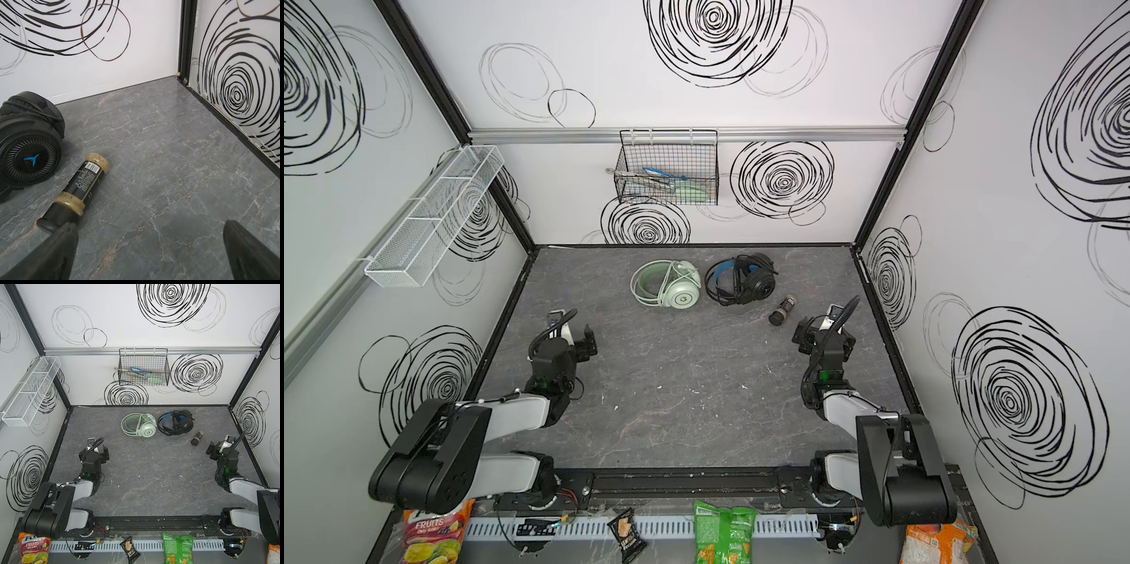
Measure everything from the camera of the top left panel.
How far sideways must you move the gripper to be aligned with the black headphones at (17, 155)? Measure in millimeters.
170 millimeters left
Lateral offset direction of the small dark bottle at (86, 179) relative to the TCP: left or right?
left
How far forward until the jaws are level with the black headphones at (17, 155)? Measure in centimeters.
11.4 centimeters
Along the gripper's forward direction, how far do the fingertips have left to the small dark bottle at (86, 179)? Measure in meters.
0.106 meters
